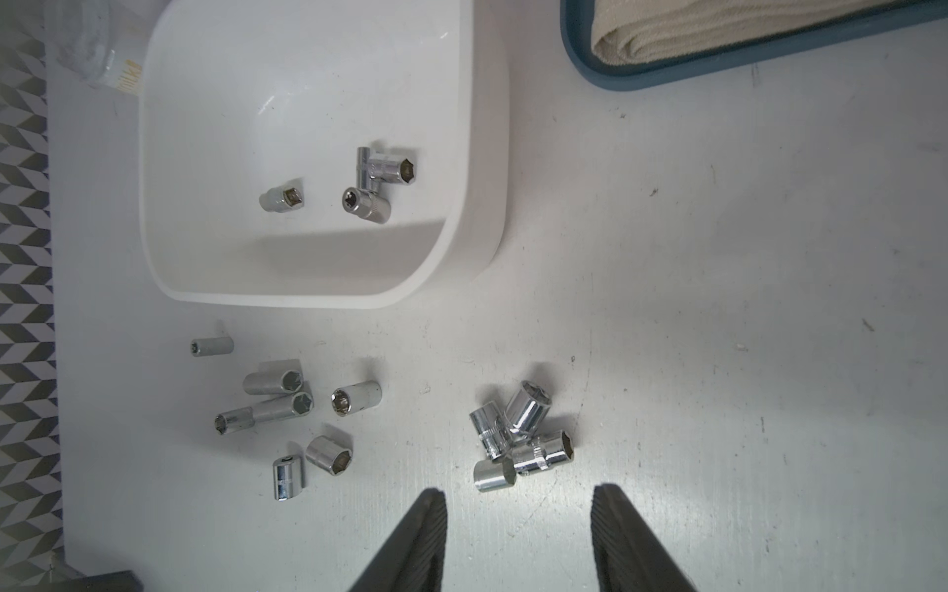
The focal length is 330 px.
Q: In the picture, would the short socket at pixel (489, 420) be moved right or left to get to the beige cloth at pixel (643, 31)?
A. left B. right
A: B.
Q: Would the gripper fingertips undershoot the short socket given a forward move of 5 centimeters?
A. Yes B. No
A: A.
